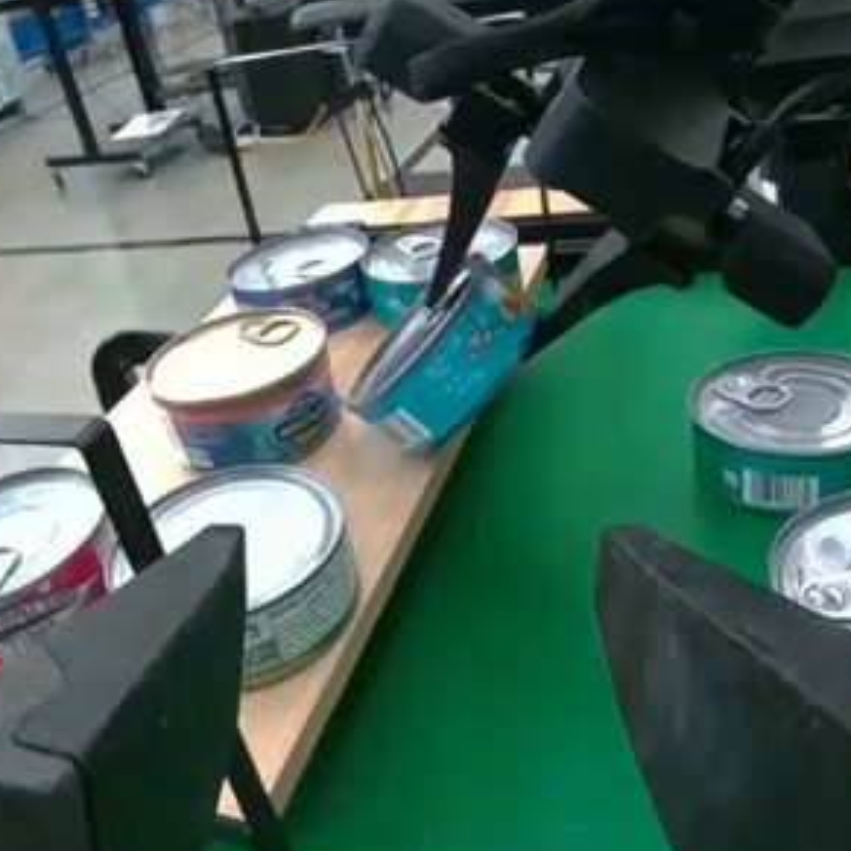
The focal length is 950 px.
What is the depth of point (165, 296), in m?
3.05
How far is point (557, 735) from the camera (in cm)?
32.4
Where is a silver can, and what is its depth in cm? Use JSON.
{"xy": [276, 501], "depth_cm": 34.6}
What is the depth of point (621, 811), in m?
0.29
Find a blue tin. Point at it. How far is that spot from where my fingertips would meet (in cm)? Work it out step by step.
Where the fingertips would meet: pixel (426, 563), depth ~ 11.0 cm
Blue tin: pixel (437, 369), depth ~ 36.4 cm
Ahead = object depth - fingertip depth = 36.4 - 11.0 = 25.4 cm
Right of the fingertips ~ 2.8 cm
Down from the fingertips ~ -3.0 cm
Straight-line distance = sqrt(ahead**2 + right**2 + down**2) = sqrt(25.4**2 + 2.8**2 + (-3.0)**2) = 25.7 cm
